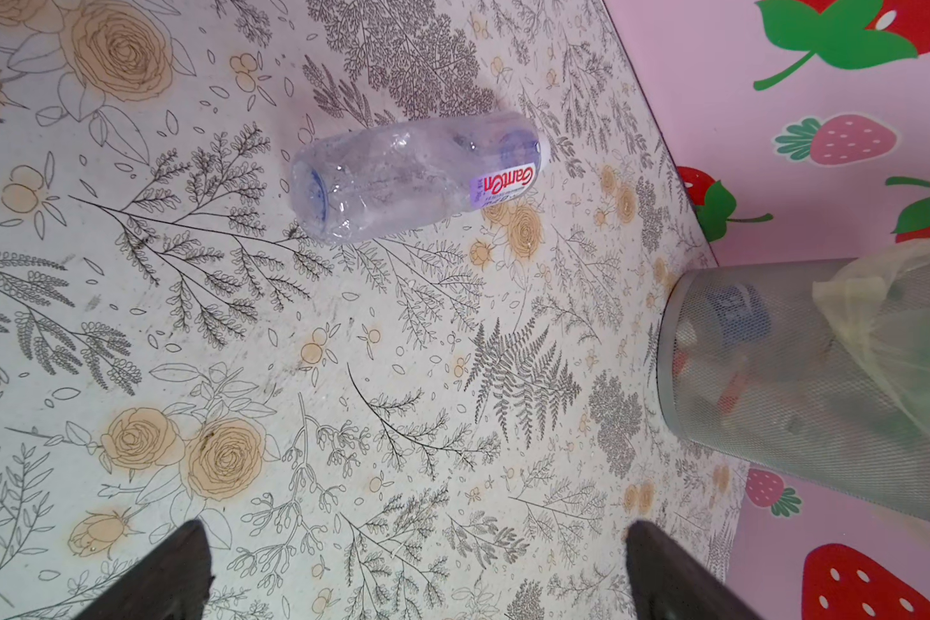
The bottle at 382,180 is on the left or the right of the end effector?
The side of the gripper that the bottle at 382,180 is on is the left.
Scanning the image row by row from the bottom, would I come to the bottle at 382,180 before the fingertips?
No.
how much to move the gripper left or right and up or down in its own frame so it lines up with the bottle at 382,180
The sideways and vertical offset from the gripper's axis to the bottle at 382,180 is 0.017 metres to the left and 0.042 metres up.
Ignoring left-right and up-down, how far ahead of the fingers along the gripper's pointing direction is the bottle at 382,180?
Measured along the approach axis, the fingertips are short of the bottle at 382,180 by 0.153 metres.
